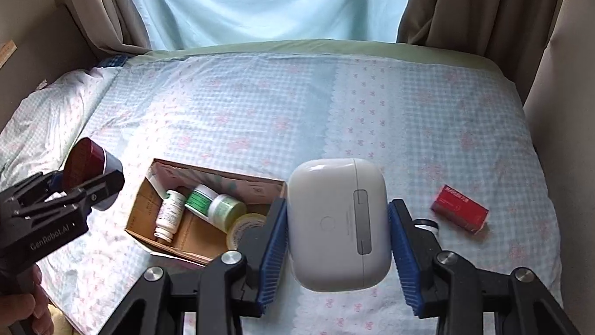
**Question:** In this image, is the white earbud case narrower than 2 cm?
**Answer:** no

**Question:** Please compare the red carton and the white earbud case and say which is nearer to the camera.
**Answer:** It looks like the white earbud case is nearer.

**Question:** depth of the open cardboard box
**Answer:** Its depth is about 44.1 cm.

